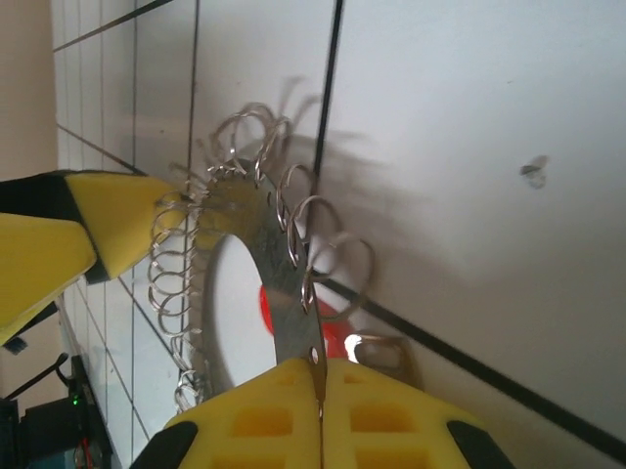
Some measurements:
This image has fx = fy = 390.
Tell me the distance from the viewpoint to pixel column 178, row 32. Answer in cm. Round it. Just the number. 19
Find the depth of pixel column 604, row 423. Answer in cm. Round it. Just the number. 7
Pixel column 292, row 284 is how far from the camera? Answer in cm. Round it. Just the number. 12
